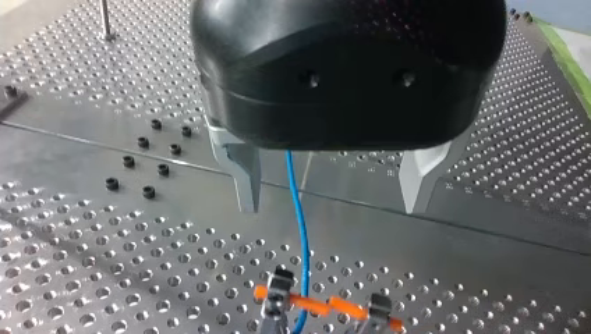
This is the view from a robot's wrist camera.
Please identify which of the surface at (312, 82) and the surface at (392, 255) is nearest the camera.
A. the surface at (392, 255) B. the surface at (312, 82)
B

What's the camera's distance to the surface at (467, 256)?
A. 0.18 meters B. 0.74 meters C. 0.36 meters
C

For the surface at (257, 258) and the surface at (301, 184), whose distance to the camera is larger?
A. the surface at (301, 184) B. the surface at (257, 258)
A

